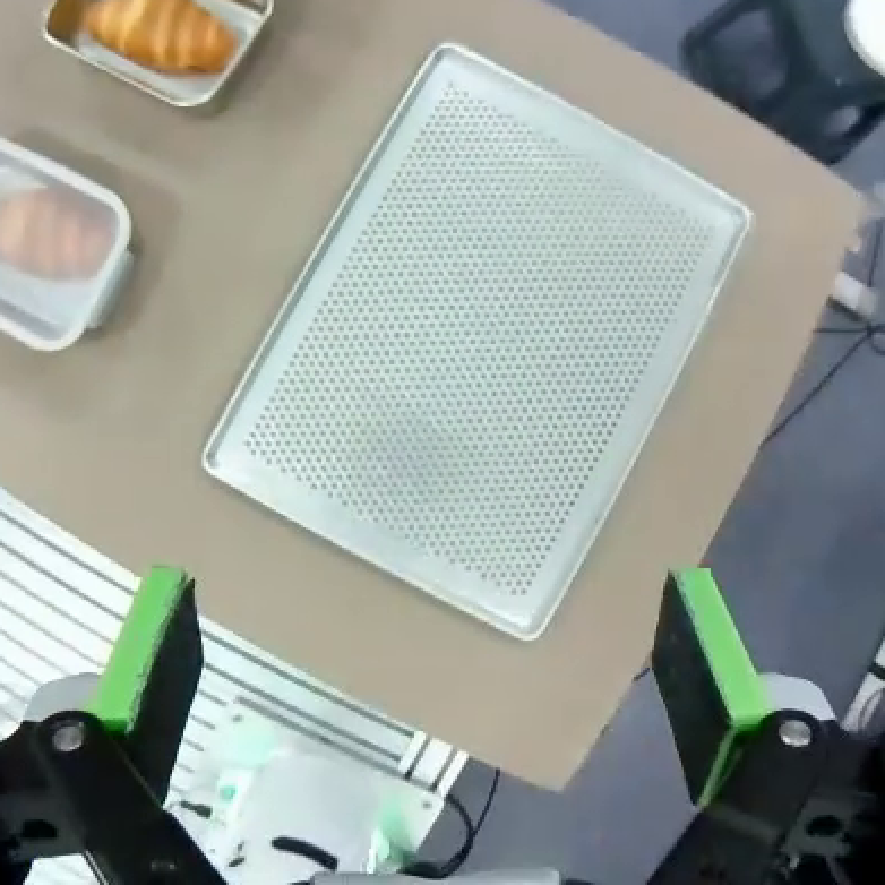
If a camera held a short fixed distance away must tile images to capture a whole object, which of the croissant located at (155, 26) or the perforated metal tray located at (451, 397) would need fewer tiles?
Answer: The croissant.
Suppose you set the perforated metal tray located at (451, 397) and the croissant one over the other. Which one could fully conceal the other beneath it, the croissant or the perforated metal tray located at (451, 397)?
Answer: The perforated metal tray.
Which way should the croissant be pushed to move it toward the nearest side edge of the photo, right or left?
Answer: Left.
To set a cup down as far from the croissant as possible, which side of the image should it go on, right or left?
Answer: Right.
